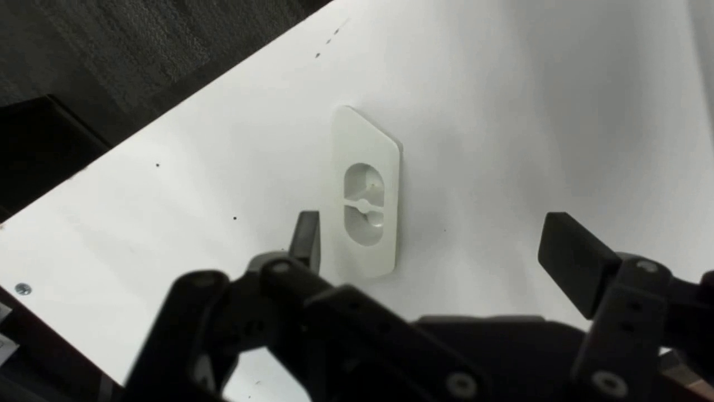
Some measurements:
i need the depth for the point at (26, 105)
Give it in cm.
About 81.9 cm

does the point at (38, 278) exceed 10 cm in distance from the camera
Yes

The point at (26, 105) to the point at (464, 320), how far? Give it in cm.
About 102.1 cm

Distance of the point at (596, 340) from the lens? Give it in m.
About 0.078 m

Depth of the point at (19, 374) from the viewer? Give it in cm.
About 105.7 cm

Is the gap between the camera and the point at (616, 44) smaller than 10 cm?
No

